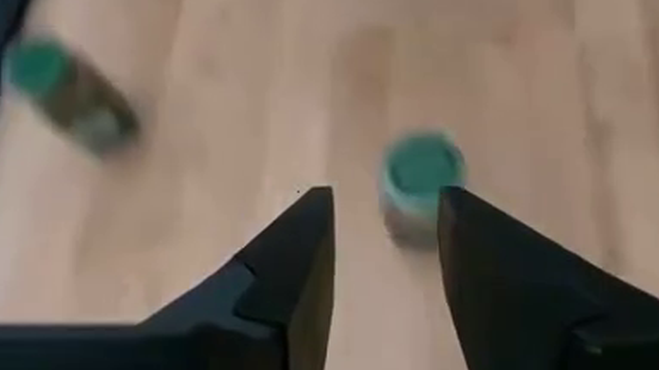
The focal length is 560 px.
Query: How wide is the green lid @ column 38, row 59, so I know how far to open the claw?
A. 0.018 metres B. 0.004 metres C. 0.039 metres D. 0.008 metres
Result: C.
